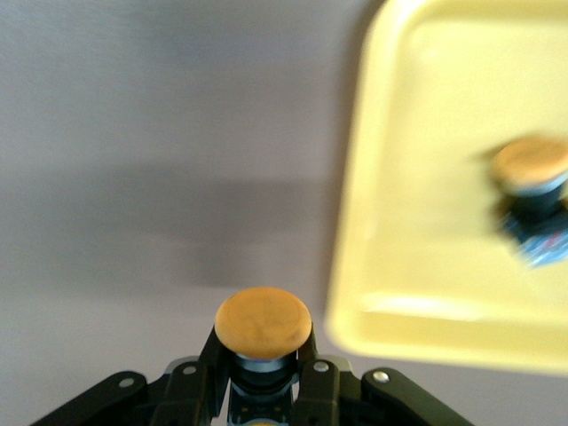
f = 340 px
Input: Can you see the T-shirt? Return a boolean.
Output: False
